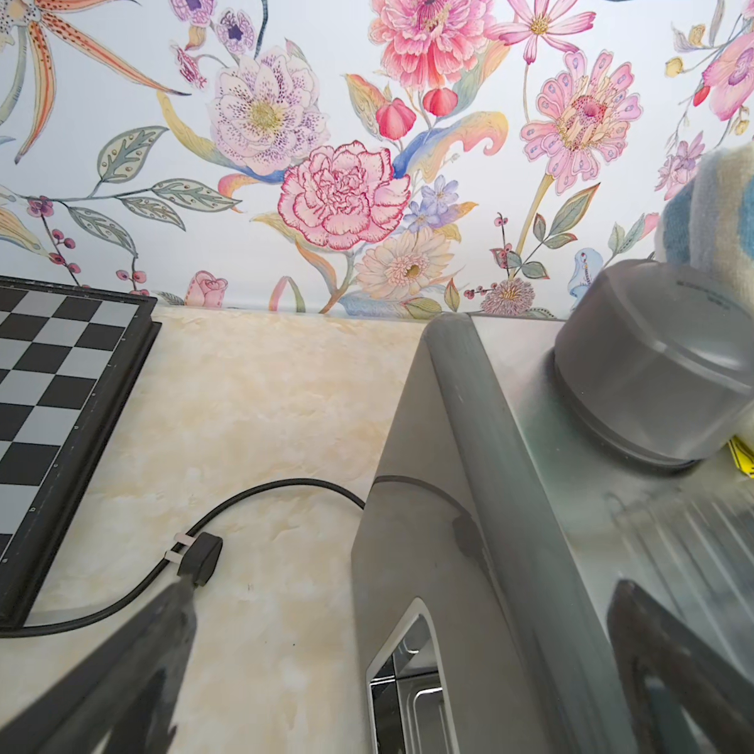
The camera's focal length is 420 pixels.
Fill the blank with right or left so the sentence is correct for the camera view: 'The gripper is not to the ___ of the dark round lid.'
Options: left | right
right
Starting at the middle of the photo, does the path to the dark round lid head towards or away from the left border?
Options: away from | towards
away from
